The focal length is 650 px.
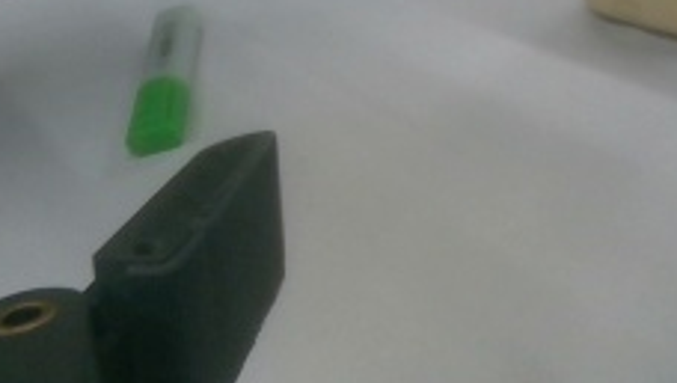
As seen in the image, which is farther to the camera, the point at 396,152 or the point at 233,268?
the point at 396,152

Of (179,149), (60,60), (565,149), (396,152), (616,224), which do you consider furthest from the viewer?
(60,60)

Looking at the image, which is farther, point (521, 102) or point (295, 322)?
point (521, 102)

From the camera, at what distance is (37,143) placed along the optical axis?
336 millimetres

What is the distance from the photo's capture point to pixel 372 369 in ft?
0.653

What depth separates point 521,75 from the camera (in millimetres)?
275

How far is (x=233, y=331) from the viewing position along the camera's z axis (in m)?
0.085

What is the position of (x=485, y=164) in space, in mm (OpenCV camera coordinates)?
(57, -10, 244)

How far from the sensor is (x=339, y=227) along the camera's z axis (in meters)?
0.242

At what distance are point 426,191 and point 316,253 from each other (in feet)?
0.152

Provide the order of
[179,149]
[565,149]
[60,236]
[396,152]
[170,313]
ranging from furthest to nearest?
[179,149]
[60,236]
[396,152]
[565,149]
[170,313]

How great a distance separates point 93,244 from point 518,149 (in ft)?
0.557

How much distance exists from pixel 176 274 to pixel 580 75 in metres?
0.235

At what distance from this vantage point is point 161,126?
0.989ft

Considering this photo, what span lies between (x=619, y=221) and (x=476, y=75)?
0.338 ft

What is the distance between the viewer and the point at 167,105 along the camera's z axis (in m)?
0.311

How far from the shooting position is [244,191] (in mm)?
88

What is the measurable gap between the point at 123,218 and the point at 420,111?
12.9 cm

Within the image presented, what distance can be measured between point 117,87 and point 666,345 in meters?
0.292

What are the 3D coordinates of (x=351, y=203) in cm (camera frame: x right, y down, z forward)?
(0.6, 0.4, 25.0)

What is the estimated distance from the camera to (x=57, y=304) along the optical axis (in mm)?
73

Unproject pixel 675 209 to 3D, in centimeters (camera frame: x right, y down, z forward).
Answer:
(11.3, 0.7, 20.4)

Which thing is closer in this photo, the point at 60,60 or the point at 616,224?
the point at 616,224
